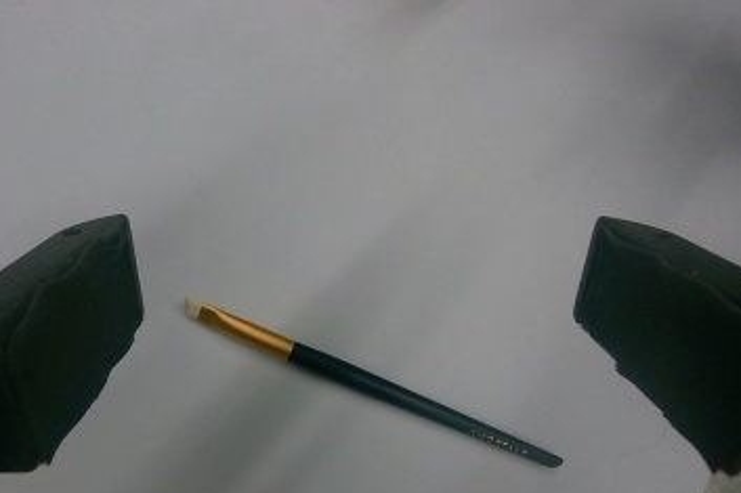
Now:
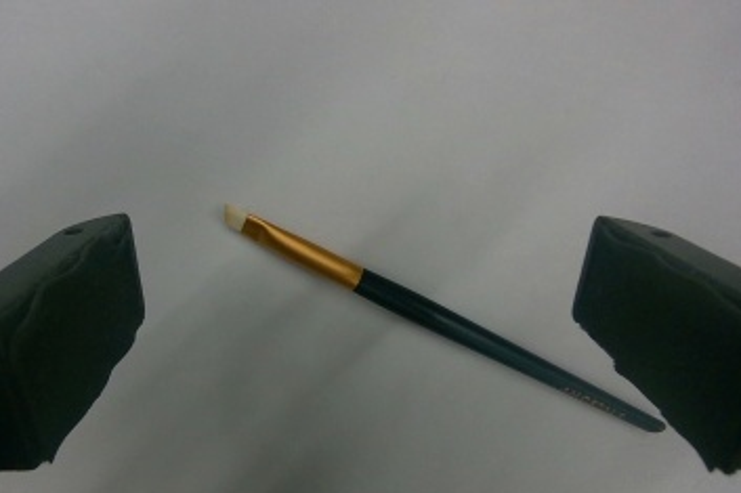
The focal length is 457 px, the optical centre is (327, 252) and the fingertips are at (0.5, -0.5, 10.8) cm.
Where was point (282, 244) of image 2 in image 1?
[230, 325]
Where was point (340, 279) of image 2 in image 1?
[276, 350]
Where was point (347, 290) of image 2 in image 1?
[283, 360]
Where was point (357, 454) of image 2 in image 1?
out of view
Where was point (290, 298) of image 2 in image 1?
[237, 372]
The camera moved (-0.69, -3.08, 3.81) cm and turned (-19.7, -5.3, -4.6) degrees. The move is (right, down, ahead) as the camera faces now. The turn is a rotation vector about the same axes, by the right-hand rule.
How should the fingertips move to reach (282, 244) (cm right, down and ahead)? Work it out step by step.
Same point in image 1: (230, 325)
Lens distortion: small
With the camera's turn undone = (230, 325) rotated by (19.7, 5.3, 4.6) degrees = (274, 160)
Parallax in y = 160 - 244 = -84 px
Pixels from centre = 160 - 252 = -92 px
Depth = (focal length * move down - pixels from centre * move ahead) / parallax = (457 * (-3.08) - (-92) * 3.81) / (-84) = (-1407.56 - (-350.52)) / (-84) = -1057.04 / (-84) = 12.6 cm
Right of the camera = (x - centre x) * depth / focal length = (282 - 327) * 12.6 / 457 = -1.2 cm
Down from the camera = (y - centre y) * depth / focal length = (244 - 252) * 12.6 / 457 = -0.2 cm
From the fingertips = (right, down, depth) - fingertips = (-1.2, -0.2, 12.6) - (0.5, -0.5, 10.8) = (-1.7, 0.3, 1.8) cm
If I closed now, would that point be between the fingertips? no
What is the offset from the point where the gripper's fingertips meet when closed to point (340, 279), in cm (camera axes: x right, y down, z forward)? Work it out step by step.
Same point in image 1: (276, 350)
Lens distortion: small
With the camera's turn undone = (276, 350) rotated by (19.7, 5.3, 4.6) degrees = (318, 188)
Parallax in y = 188 - 279 = -91 px
Pixels from centre = 188 - 252 = -64 px
Depth = (focal length * move down - pixels from centre * move ahead) / parallax = (457 * (-3.08) - (-64) * 3.81) / (-91) = (-1407.56 - (-243.84)) / (-91) = -1163.72 / (-91) = 12.8 cm
Right of the camera = (x - centre x) * depth / focal length = (340 - 327) * 12.8 / 457 = 0.4 cm
Down from the camera = (y - centre y) * depth / focal length = (279 - 252) * 12.8 / 457 = 0.8 cm
From the fingertips = (right, down, depth) - fingertips = (0.4, 0.8, 12.8) - (0.5, -0.5, 10.8) = (-0.1, 1.3, 2.0) cm
If I closed now, would that point be between the fingertips? no
